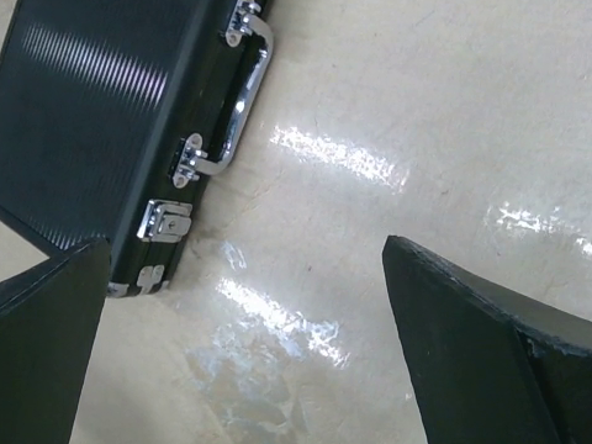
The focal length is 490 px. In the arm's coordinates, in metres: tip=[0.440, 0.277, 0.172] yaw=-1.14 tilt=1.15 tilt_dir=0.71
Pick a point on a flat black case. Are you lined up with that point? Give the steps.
Flat black case: at (117, 47)
Going straight down, the gripper lands at: (385, 265)
Gap right in the picture ≈ -0.151 m
Gap up in the picture ≈ 0.144 m
Picture right, in the arm's axes = (cos(yaw), sin(yaw)) = (cos(-1.14), sin(-1.14)) = (0.418, -0.909)
Picture up, in the arm's axes = (-sin(yaw), cos(yaw)) = (0.909, 0.418)
Move = gap right × picture right + gap up × picture up = -0.151 × (0.418, -0.909) + 0.144 × (0.909, 0.418) = (0.068, 0.197) m
Target = tip + move = (0.440, 0.277) + (0.068, 0.197) = (0.508, 0.474) m
Length of the move = √(0.068² + 0.197²) = 0.208 m
Lined up (within 0.02 m)? 0.208 ≥ 0.02, so no
